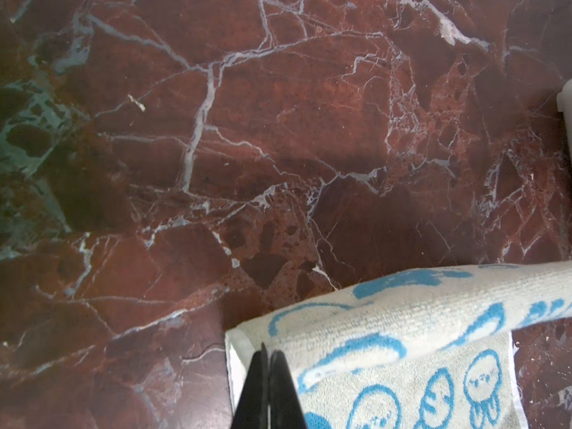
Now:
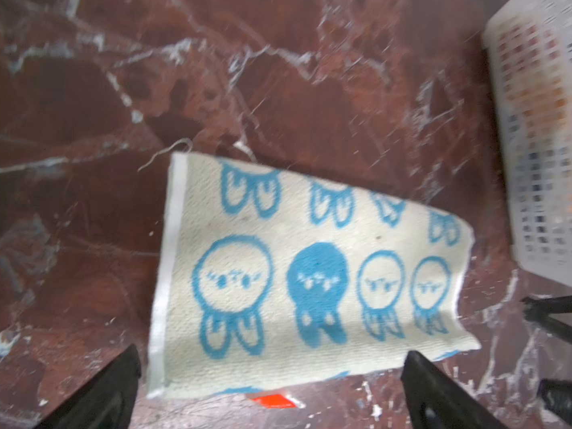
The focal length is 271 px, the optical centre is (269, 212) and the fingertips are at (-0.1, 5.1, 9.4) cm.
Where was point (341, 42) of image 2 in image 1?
[407, 149]
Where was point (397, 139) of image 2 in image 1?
[464, 231]
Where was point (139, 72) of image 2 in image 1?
[236, 225]
